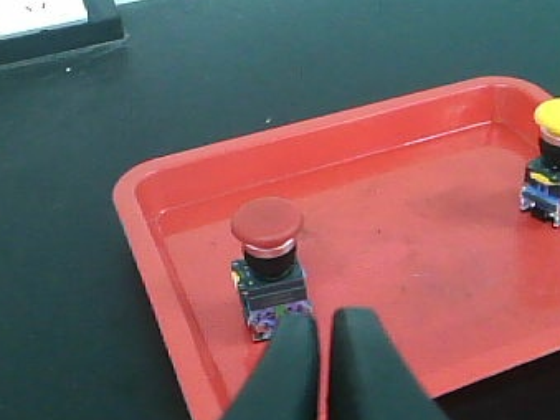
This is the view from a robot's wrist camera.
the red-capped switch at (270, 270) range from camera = 439 millimeters.
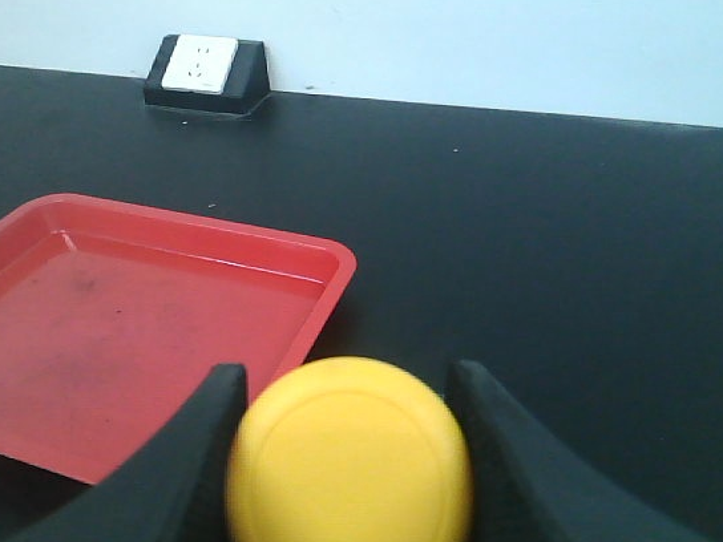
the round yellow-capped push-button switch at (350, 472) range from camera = 87 millimeters.
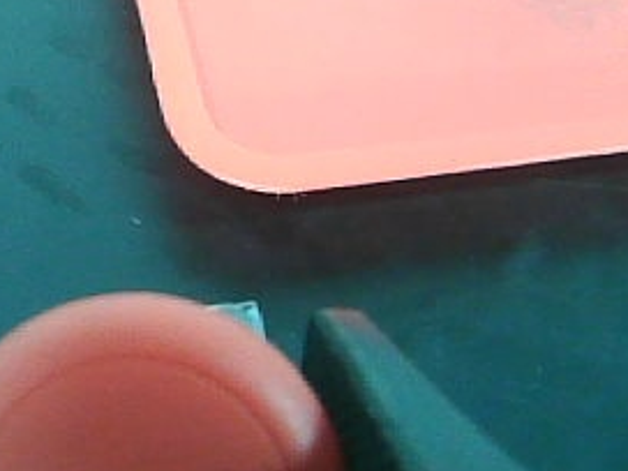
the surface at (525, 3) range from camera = 461 millimeters.
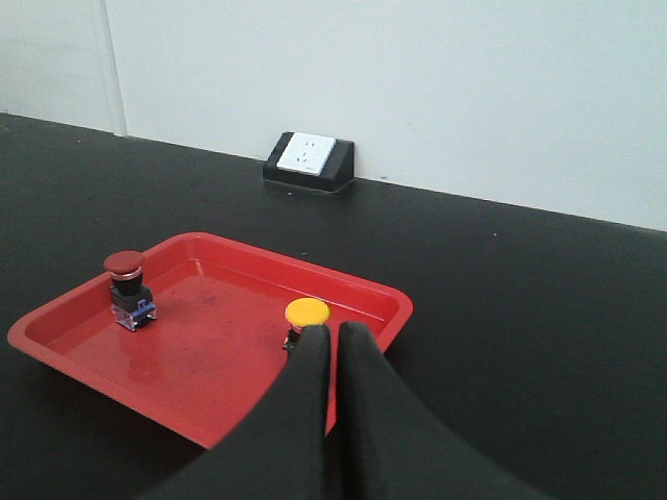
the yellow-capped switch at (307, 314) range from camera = 444 millimeters.
